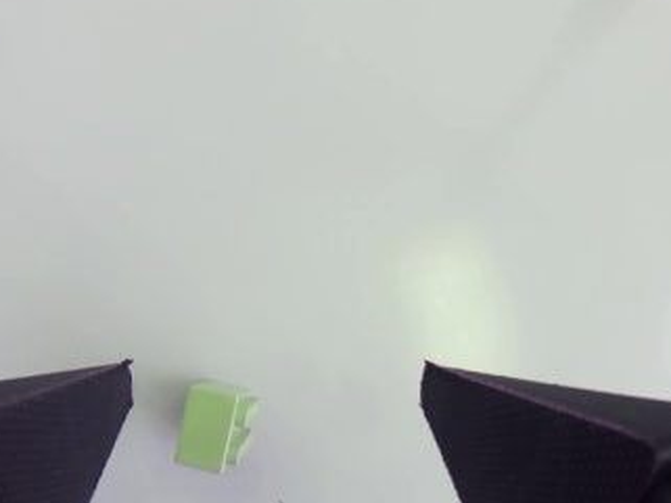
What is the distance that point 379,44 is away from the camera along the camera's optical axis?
0.930 feet

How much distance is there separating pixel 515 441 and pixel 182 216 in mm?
210

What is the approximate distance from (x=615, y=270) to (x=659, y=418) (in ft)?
0.780

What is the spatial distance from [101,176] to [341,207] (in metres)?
0.139

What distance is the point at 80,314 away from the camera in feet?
0.750

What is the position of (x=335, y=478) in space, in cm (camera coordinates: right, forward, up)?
(0.2, 22.0, -11.4)

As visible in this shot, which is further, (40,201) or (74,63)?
(74,63)

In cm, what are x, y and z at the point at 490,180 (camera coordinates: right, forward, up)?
(9.1, 26.5, 4.1)

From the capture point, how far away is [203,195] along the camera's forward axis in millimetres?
250

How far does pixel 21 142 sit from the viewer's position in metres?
0.250

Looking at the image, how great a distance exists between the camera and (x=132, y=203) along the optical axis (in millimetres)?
246

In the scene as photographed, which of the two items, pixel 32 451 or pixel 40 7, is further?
pixel 40 7

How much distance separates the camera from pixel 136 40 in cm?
27.4

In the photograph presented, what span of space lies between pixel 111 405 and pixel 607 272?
0.272 m

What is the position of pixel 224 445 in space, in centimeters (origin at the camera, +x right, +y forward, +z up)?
(-3.9, 16.2, -7.2)

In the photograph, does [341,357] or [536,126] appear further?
[536,126]

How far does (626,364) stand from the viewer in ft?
0.805

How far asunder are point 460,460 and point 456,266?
6.28 inches

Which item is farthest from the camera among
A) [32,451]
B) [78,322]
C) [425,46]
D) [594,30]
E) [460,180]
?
[594,30]

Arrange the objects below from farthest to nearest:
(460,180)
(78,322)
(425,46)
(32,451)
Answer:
(425,46), (460,180), (78,322), (32,451)

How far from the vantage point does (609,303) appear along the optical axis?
25.3 centimetres

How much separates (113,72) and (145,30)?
3.8 cm

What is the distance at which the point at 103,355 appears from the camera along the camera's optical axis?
22.4 centimetres
